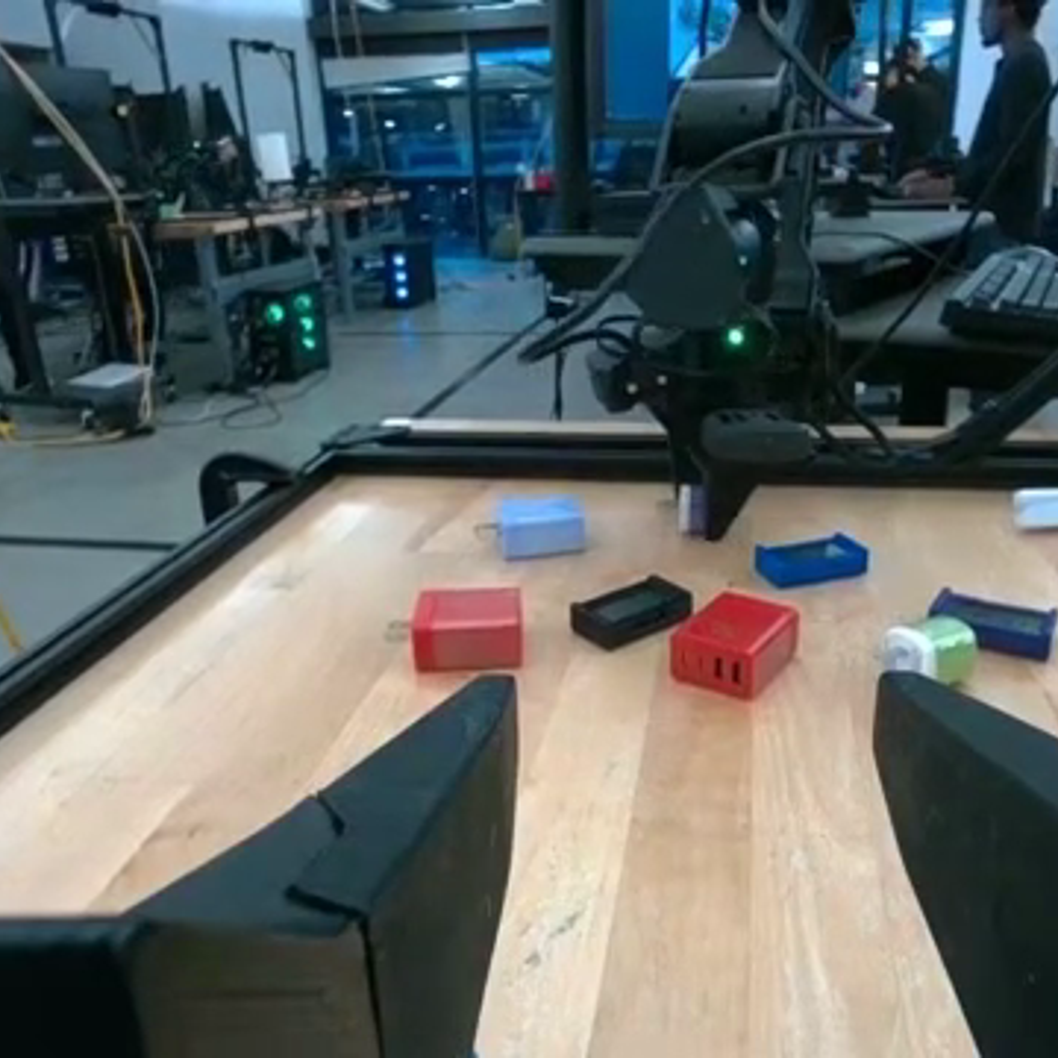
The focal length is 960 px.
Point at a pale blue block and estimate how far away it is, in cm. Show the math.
Pixel: (542, 518)
Edge pixels: (498, 529), (583, 529)
Size in pixels = 583 − 498 = 85 px
True size ≈ 5.6 cm
Depth = focal length × true size ÷ size in pixels = 960 × 5.6 ÷ 85 = 63.2 cm
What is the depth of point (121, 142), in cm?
409.1
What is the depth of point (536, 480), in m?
0.785
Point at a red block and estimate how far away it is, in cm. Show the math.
Pixel: (736, 642)
Edge pixels: (679, 629), (790, 659)
Size in pixels = √((790 − 679)² + (659 − 629)²) = 115 px
True size ≈ 5.8 cm
Depth = focal length × true size ÷ size in pixels = 960 × 5.8 ÷ 115 = 48.4 cm
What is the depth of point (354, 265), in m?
5.663
